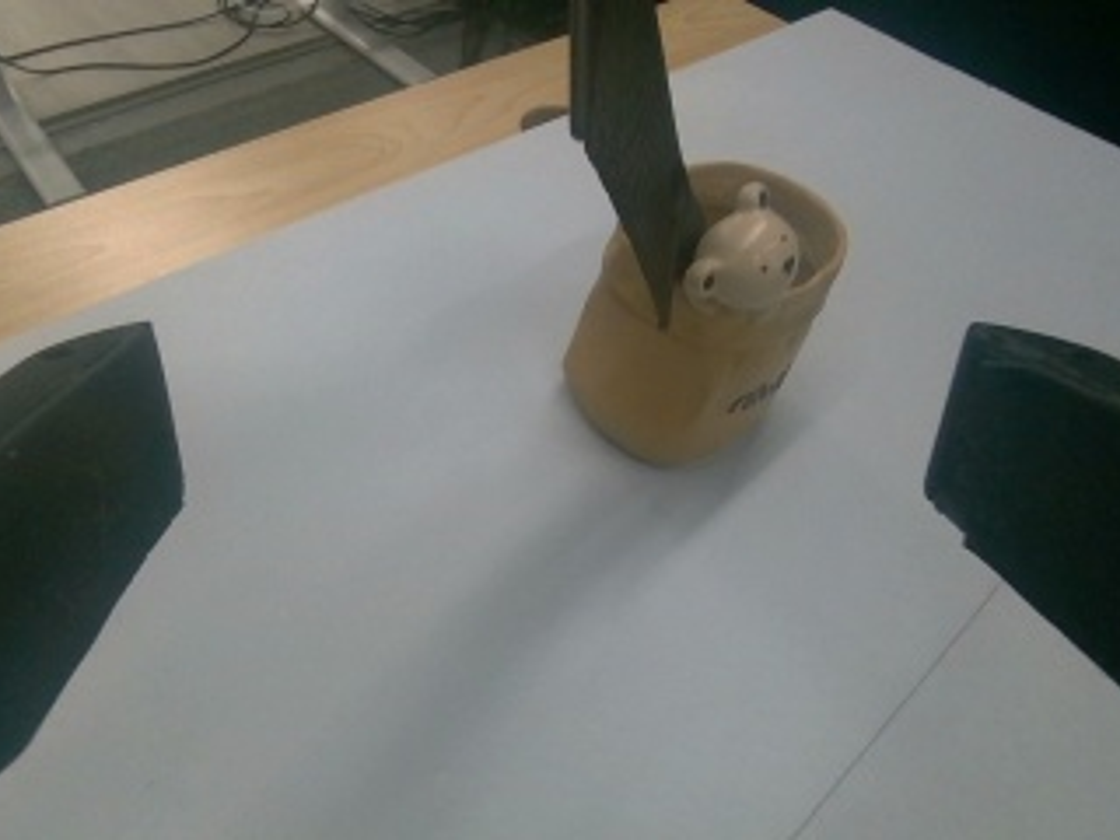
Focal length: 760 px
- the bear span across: 2.6 cm
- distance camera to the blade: 14.8 cm
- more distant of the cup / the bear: the cup
